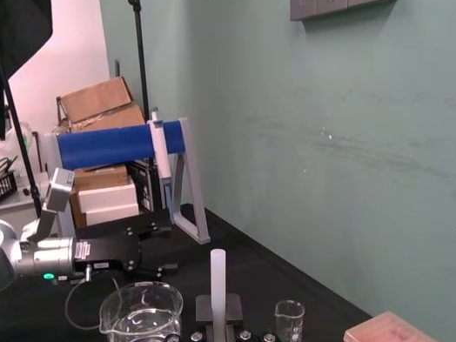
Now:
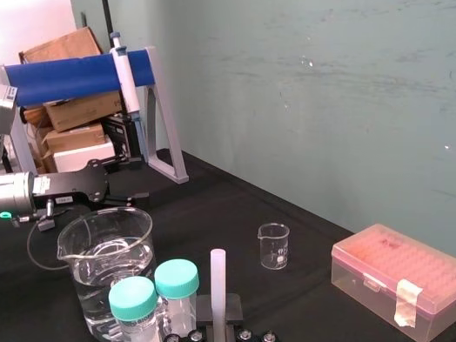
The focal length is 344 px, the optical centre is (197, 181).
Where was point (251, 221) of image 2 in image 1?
[269, 291]
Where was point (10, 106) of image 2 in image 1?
[69, 190]
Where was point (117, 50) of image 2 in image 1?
[154, 122]
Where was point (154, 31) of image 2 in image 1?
[183, 87]
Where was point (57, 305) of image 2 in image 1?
out of view
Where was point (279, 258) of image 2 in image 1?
[294, 336]
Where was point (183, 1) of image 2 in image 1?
[212, 64]
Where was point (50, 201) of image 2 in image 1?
[88, 266]
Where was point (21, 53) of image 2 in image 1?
[58, 98]
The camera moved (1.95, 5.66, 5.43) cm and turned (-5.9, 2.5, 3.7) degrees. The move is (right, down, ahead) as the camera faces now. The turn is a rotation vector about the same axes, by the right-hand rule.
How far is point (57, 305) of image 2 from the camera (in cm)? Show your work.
Same point in image 1: out of view, so can't triangulate
Depth by eye ≈ 42.1 cm
